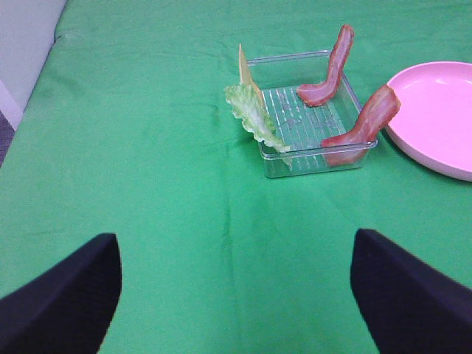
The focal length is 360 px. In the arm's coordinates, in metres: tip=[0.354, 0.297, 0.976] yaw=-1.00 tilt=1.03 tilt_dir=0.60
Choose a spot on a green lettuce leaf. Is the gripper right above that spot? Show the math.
Green lettuce leaf: pixel (241, 96)
Going straight down, the gripper lands: below the picture
Error right in the picture ≈ 0.004 m
Error up in the picture ≈ 0.276 m
Picture right, in the arm's axes = (cos(yaw), sin(yaw)) = (cos(-1.00), sin(-1.00)) = (0.540, -0.841)
Picture up, in the arm's axes = (-sin(yaw), cos(yaw)) = (0.841, 0.540)
Move = error right · picture right + error up · picture up = 0.004 · (0.540, -0.841) + 0.276 · (0.841, 0.540) = (0.234, 0.146) m
New position = tip + move = (0.354, 0.297) + (0.234, 0.146) = (0.588, 0.443) m
Distance to move = √(0.234² + 0.146²) = 0.276 m
Lined up (within 0.02 m)? 0.276 ≥ 0.02, so no
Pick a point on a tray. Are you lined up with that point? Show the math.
Tray: pixel (302, 125)
Going straight down, the gripper lands: below the picture
Error right in the picture ≈ 0.087 m
Error up in the picture ≈ 0.301 m
Picture right, in the arm's axes = (cos(yaw), sin(yaw)) = (cos(-1.00), sin(-1.00)) = (0.540, -0.841)
Picture up, in the arm's axes = (-sin(yaw), cos(yaw)) = (0.841, 0.540)
Move = error right · picture right + error up · picture up = 0.087 · (0.540, -0.841) + 0.301 · (0.841, 0.540) = (0.300, 0.089) m
New position = tip + move = (0.354, 0.297) + (0.300, 0.089) = (0.654, 0.386) m
Distance to move = √(0.300² + 0.089²) = 0.313 m
Lined up (within 0.02 m)? 0.313 ≥ 0.02, so no
